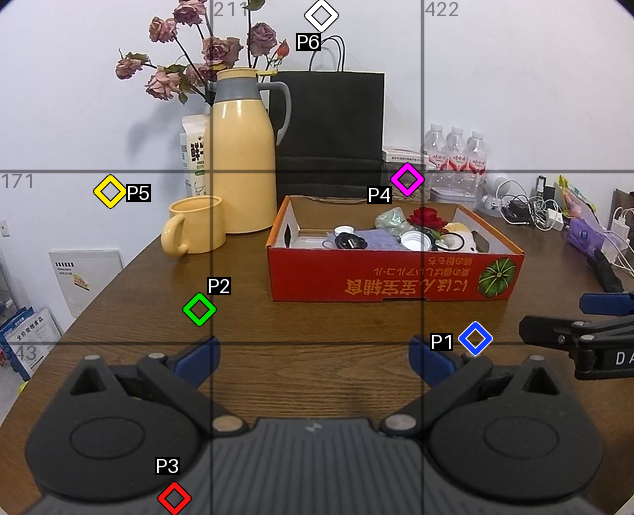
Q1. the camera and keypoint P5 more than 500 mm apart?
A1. Yes

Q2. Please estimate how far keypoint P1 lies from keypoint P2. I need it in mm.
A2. Just about 321 mm.

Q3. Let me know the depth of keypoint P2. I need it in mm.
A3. I'd say 335 mm.

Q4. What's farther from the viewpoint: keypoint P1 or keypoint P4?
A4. The farther one is keypoint P4.

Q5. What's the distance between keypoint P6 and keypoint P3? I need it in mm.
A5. 848 mm

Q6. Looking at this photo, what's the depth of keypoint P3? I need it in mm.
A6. Depth: 34 mm.

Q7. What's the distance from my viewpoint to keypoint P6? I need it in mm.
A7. Estimated at 551 mm.

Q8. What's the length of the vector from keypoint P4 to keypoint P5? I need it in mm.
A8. Somewhere around 870 mm.

